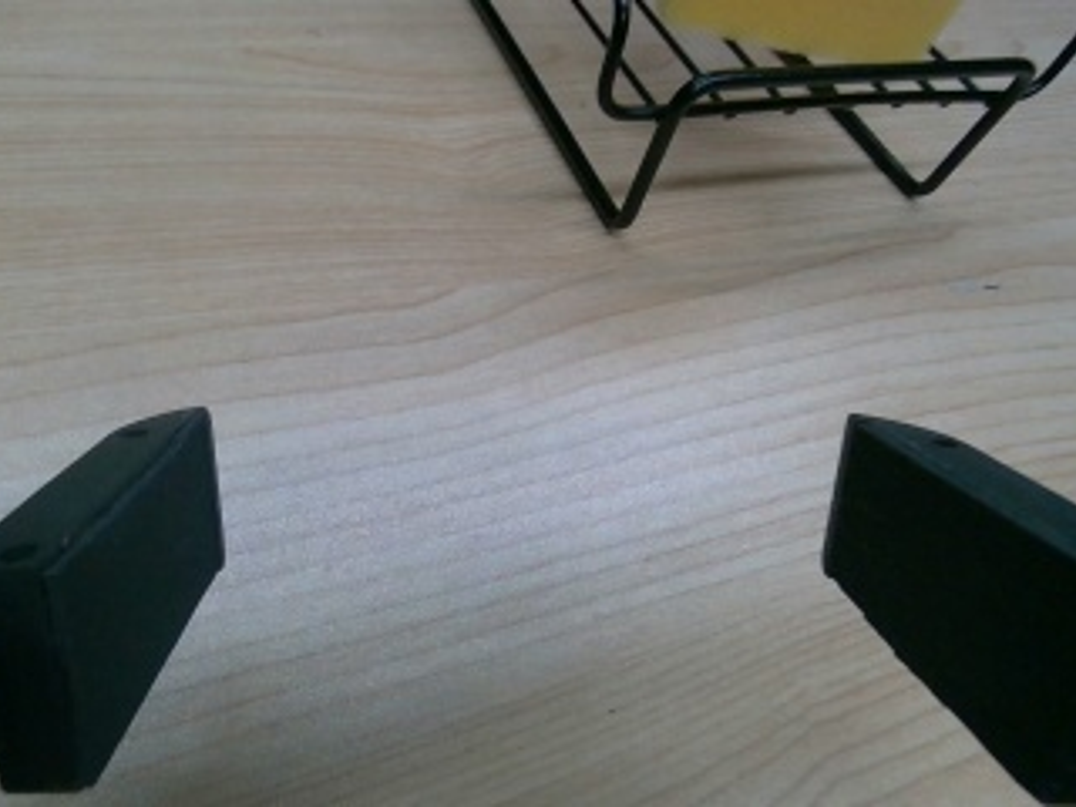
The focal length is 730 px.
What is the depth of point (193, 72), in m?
0.194
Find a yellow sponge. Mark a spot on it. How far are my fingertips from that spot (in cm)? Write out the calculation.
Where the fingertips would meet: at (513, 452), depth ≈ 11.4 cm
Yellow sponge: at (869, 42), depth ≈ 18.1 cm
Ahead = object depth - fingertip depth = 18.1 - 11.4 = 6.7 cm
Right of the fingertips ≈ 9.5 cm
Down from the fingertips ≈ -9.8 cm
Total distance = √(ahead² + right² + down²) = √(6.7² + 9.5² + (-9.8)²) = 15.2 cm
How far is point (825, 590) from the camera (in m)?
0.143
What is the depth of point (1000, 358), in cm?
18.9
